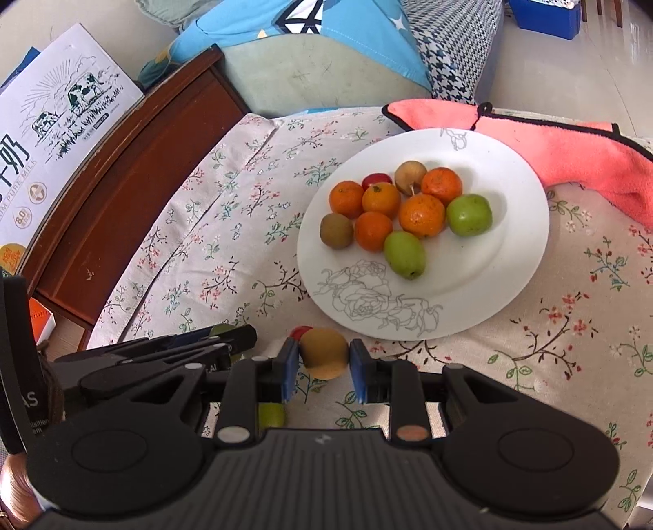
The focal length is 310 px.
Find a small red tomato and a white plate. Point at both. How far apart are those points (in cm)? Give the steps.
Small red tomato: pixel (372, 179), depth ≈ 24.6 cm
White plate: pixel (470, 278), depth ≈ 17.9 cm
Difference in the image plane ≈ 9.8 cm
Depth difference = 24.6 - 17.9 = 6.7 cm
Straight-line distance = sqrt(difference in the image plane^2 + depth difference^2) = sqrt(9.8^2 + 6.7^2) = 11.9 cm
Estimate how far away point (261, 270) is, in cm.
28.1
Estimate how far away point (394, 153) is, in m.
0.267
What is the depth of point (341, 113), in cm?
38.0
